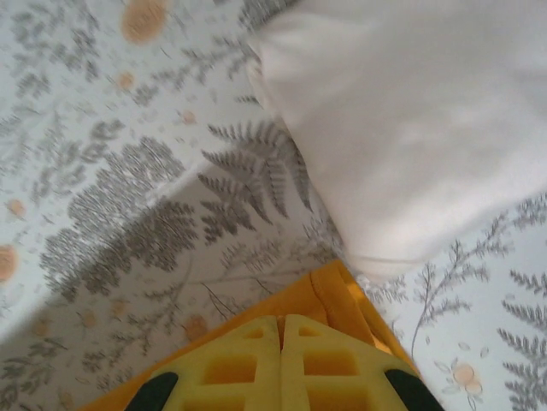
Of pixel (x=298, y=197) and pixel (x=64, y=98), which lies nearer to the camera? pixel (x=298, y=197)
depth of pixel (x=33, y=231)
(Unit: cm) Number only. 28.1
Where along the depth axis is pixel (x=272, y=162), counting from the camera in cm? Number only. 24.4
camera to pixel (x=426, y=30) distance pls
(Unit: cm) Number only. 19.3
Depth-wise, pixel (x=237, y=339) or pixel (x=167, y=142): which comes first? pixel (x=237, y=339)
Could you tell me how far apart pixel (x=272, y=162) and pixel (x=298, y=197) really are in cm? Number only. 3.2
